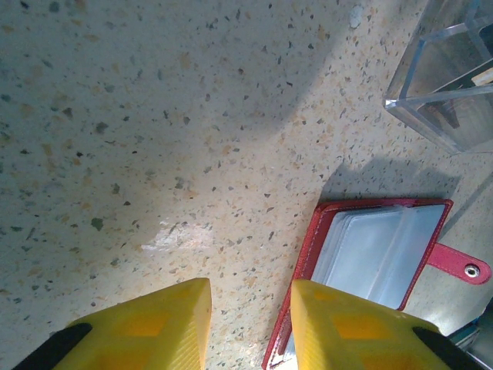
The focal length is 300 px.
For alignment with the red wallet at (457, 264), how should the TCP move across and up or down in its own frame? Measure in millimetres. 163 mm to the right, 89 mm down.
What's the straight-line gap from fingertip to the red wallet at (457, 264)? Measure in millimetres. Approx. 219 mm.
